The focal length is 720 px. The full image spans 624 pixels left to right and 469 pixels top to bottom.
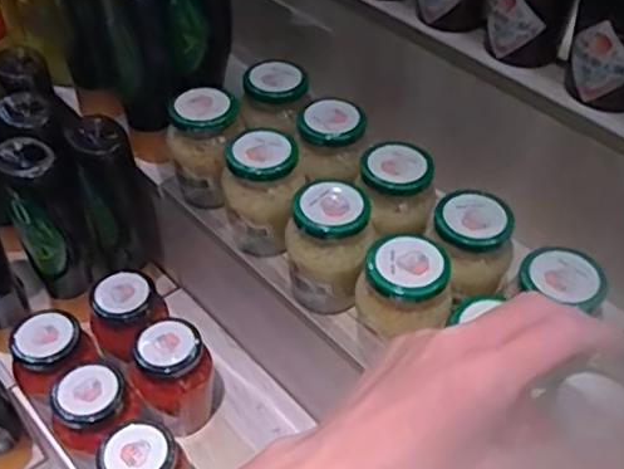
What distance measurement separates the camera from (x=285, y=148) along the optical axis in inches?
23.48

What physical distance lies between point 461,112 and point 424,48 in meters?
0.067

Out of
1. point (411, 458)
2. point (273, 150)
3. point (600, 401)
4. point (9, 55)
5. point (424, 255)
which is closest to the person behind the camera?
point (411, 458)

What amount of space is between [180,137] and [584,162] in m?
0.340

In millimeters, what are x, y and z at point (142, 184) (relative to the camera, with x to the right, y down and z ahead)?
(-166, -49, 713)

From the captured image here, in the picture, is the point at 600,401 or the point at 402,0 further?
the point at 402,0

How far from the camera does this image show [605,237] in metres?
0.570

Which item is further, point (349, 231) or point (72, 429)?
point (72, 429)

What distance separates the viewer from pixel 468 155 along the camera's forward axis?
65.8cm

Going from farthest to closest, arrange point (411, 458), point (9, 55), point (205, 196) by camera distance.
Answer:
point (9, 55), point (205, 196), point (411, 458)

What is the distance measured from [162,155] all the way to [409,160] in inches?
10.67

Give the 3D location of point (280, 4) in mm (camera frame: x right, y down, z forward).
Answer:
(-32, -238, 759)

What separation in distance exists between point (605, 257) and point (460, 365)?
0.321 m

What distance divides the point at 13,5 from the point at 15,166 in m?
0.267

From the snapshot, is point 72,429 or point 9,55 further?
point 9,55

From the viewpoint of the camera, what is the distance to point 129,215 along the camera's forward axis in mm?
735

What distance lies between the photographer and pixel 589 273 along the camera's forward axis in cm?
49.9

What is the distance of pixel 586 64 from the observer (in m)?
0.522

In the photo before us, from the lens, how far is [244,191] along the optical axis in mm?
602

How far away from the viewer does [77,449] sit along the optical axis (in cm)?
60.7

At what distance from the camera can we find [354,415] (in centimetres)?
31.9

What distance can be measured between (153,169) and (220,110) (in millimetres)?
140

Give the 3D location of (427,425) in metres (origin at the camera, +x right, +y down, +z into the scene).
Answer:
(0.049, 0.081, 0.303)
